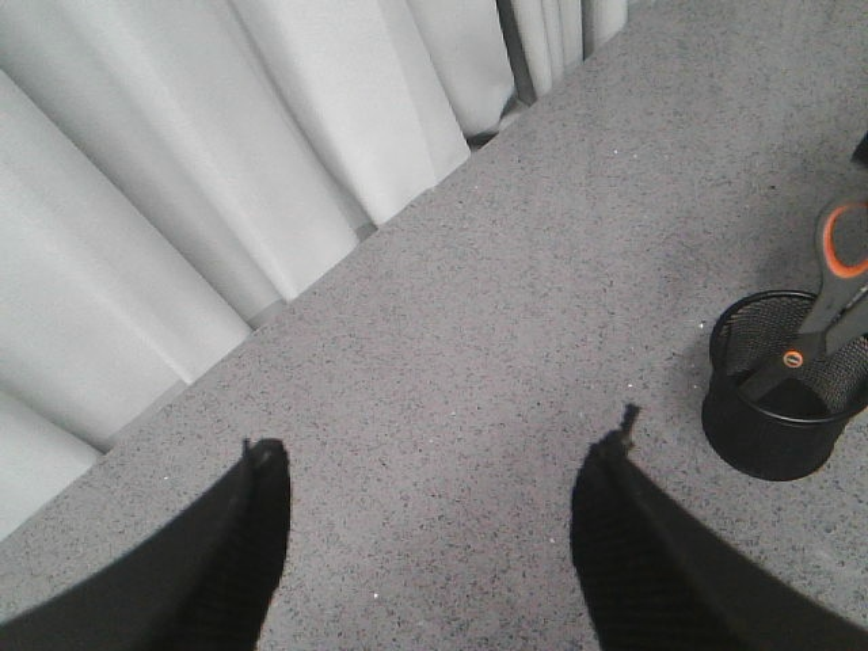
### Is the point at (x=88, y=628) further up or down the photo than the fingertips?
Down.

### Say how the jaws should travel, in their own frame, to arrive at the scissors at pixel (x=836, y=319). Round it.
Right: 23 centimeters, down: 7 centimeters and forward: 26 centimeters.

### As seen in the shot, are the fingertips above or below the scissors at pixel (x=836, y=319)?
Below.

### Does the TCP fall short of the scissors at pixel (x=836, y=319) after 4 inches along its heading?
Yes.

